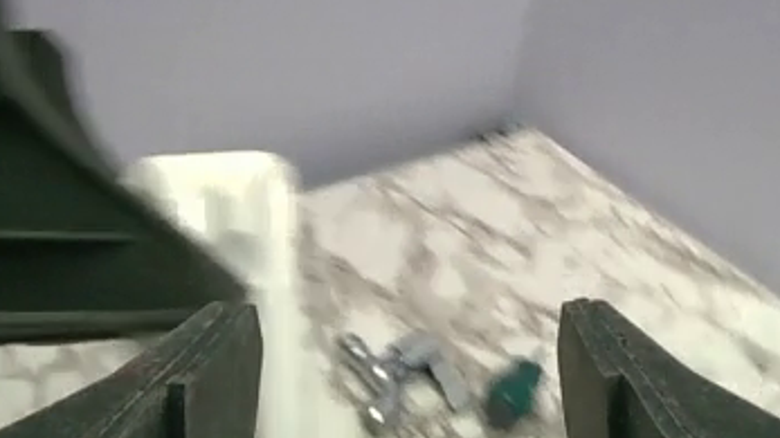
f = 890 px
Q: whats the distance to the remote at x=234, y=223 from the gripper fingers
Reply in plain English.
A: The separation between the fingertips and the remote at x=234, y=223 measures 11.5 centimetres.
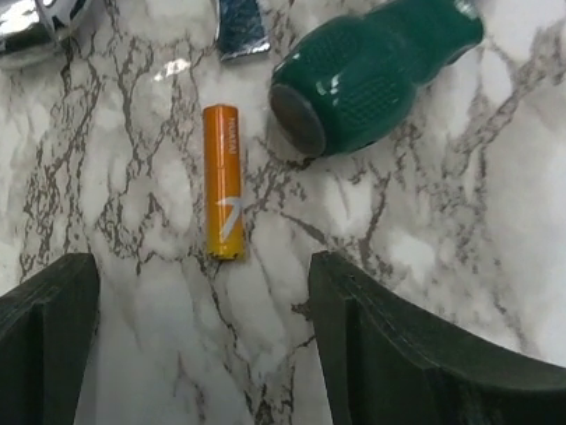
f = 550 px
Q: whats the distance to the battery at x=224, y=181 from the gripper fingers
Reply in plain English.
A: The separation between the fingertips and the battery at x=224, y=181 measures 2.4 centimetres.
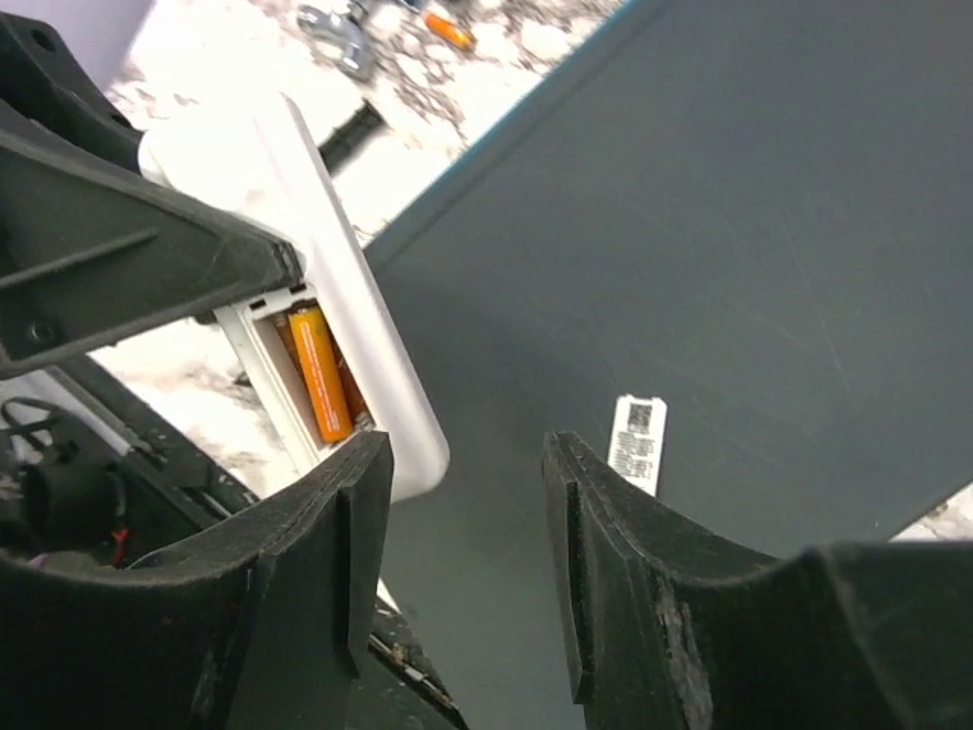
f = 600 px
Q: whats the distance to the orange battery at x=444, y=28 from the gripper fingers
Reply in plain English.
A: The separation between the fingertips and the orange battery at x=444, y=28 measures 37.0 centimetres.
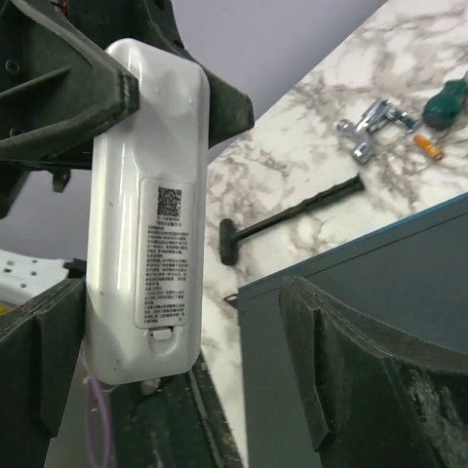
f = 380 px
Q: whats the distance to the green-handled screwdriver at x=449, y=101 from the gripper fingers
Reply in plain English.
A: The separation between the fingertips and the green-handled screwdriver at x=449, y=101 measures 41.1 centimetres.
